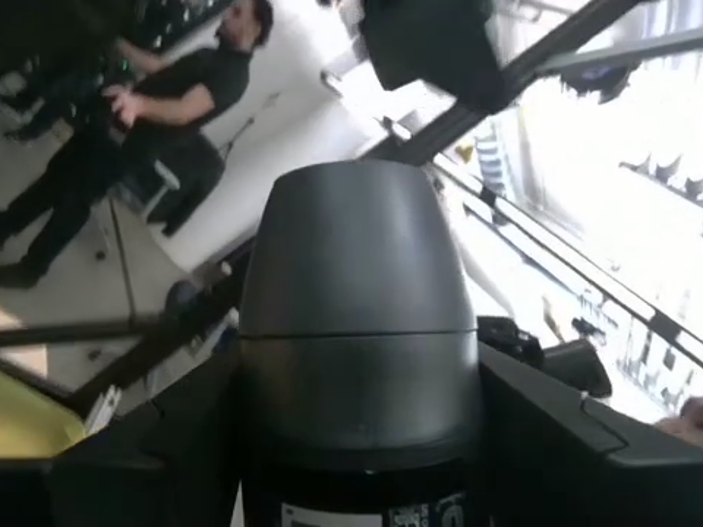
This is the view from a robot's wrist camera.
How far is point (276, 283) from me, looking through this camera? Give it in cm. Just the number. 8.6
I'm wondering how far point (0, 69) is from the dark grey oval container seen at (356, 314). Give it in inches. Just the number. 17.6
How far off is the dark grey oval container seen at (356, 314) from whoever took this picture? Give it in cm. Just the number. 8.0
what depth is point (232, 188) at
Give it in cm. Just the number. 425.1
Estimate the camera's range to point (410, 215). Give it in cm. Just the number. 9.0
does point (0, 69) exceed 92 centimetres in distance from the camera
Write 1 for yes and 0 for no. 0
